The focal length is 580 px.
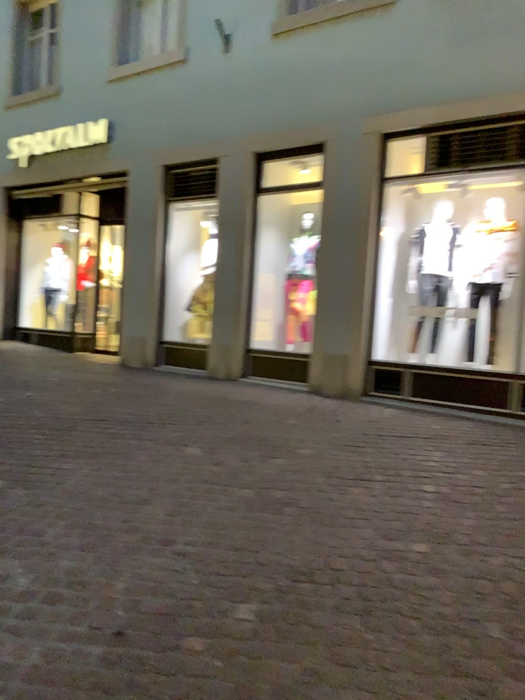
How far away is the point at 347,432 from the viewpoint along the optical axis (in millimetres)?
4551

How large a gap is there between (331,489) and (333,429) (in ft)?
4.12

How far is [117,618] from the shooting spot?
2.13m

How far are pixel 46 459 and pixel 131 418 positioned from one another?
42.2 inches

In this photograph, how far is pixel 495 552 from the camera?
2.71 m

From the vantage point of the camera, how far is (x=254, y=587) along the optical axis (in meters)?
2.36

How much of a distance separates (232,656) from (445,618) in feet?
2.74

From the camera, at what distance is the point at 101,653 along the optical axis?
1.95m

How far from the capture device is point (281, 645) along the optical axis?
2012mm

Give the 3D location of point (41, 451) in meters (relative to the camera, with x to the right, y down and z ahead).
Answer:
(-1.47, 0.72, 3.85)

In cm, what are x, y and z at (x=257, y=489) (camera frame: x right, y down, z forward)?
(-3, 86, 338)

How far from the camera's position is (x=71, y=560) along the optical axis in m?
2.53

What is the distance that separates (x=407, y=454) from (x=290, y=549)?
163 centimetres

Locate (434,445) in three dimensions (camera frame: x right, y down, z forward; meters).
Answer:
(1.27, 0.76, 4.25)

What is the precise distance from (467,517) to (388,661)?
4.34 ft

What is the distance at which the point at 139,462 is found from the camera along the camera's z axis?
3.76 m

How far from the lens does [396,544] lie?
9.08 ft
